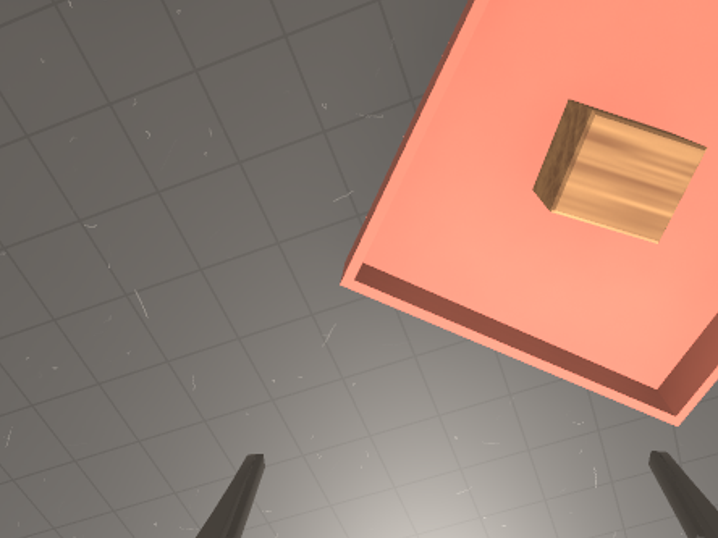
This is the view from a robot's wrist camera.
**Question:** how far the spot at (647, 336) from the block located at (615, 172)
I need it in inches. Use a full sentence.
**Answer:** The direct distance between the spot at (647, 336) and the block located at (615, 172) works out to 4.2 inches.

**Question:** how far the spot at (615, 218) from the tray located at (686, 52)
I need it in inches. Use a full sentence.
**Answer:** The direct distance between the spot at (615, 218) and the tray located at (686, 52) works out to 3.0 inches.

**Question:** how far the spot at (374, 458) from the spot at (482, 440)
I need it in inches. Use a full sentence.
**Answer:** The direct distance between the spot at (374, 458) and the spot at (482, 440) works out to 2.4 inches.

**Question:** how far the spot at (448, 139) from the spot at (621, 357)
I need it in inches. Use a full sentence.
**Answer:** The direct distance between the spot at (448, 139) and the spot at (621, 357) works out to 5.7 inches.

